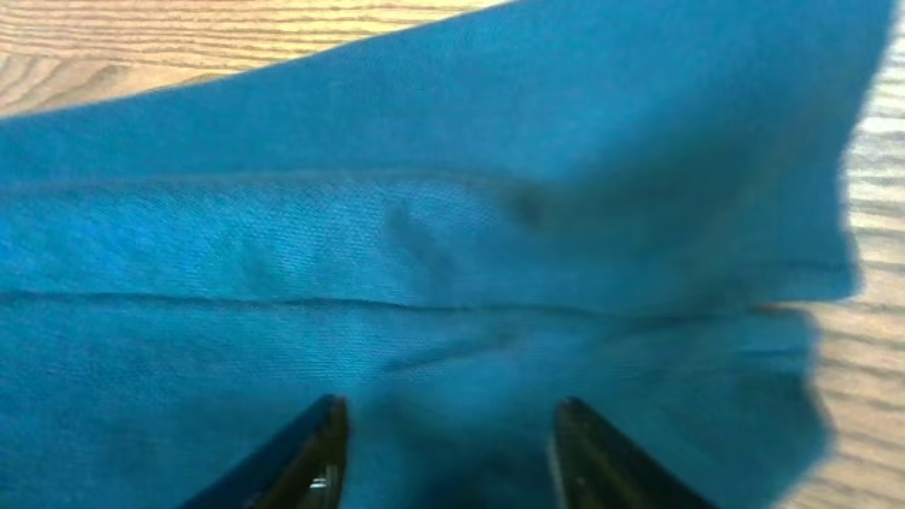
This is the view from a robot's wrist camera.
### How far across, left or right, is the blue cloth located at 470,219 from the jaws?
I'd say 0.7 centimetres to the right.

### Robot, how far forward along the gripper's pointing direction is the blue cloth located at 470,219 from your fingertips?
About 8.0 centimetres along the axis.

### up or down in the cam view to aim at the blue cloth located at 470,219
It has to go up to point at the blue cloth located at 470,219.

